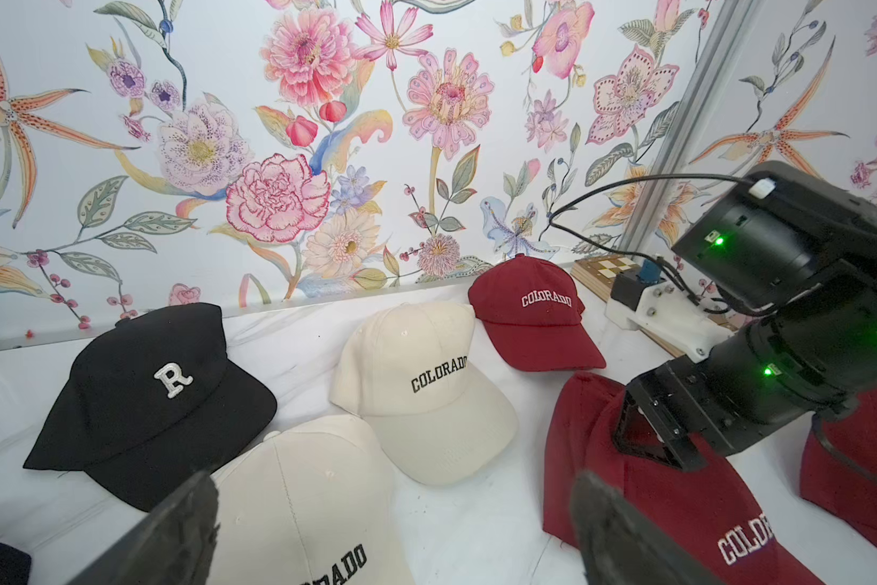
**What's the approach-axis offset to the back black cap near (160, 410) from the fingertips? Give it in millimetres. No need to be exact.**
222 mm.

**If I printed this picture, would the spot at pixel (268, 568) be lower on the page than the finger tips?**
Yes.

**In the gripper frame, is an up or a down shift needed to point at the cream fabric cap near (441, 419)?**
Down.

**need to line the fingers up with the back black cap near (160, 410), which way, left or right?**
Left.

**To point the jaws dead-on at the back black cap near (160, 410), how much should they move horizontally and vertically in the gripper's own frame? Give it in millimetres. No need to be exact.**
248 mm left, then 189 mm down.

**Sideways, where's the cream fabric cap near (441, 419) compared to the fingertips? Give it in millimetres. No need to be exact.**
53 mm right.

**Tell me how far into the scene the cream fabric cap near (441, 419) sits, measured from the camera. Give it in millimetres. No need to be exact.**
417 mm.

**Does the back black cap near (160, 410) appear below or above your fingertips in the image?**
Above.

